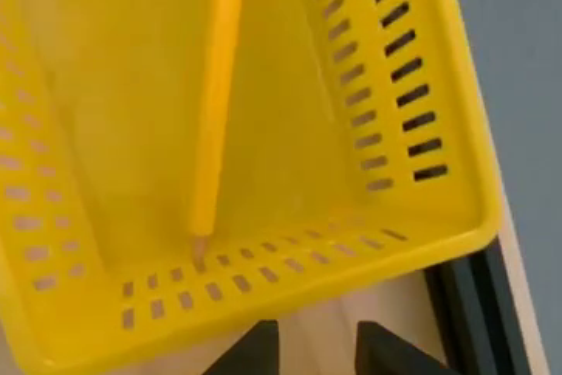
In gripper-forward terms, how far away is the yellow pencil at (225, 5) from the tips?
5 cm
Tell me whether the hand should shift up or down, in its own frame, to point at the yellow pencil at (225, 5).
up
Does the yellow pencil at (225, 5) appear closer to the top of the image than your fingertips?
yes
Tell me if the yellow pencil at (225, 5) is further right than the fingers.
no
